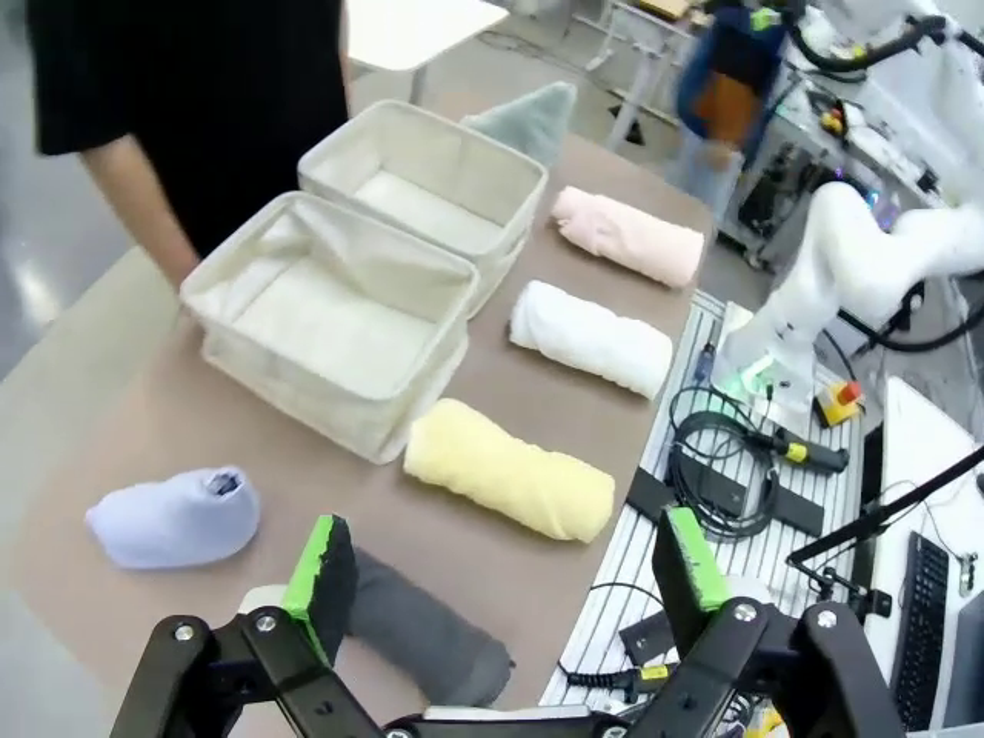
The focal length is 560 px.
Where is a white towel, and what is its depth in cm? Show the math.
Position in the image: (578, 334)
Opposite edges: (516, 307), (668, 369)
Apparent size = √((668 − 516)² + (369 − 307)²) = 164 px
True size ≈ 21.2 cm
Depth = focal length × true size ÷ apparent size = 560 × 21.2 ÷ 164 = 72.4 cm
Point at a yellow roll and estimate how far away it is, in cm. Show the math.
Position in the image: (548, 491)
Opposite edges: (412, 427), (604, 521)
Apparent size = √((604 − 412)² + (521 − 427)²) = 214 px
True size ≈ 22.5 cm
Depth = focal length × true size ÷ apparent size = 560 × 22.5 ÷ 214 = 58.9 cm
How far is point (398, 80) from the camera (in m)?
2.678
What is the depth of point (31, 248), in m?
1.642
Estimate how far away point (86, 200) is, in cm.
182.2
